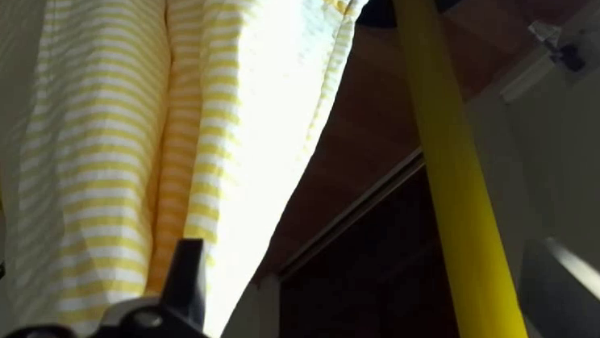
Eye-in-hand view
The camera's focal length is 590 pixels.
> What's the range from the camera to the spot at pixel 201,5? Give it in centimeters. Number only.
28.1
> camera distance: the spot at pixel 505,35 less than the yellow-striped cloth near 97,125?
No
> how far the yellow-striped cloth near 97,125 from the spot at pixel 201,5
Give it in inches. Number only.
3.4
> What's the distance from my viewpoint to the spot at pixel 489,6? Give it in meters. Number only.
1.208
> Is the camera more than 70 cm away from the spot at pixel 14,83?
No
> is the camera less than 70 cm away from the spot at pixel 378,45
No
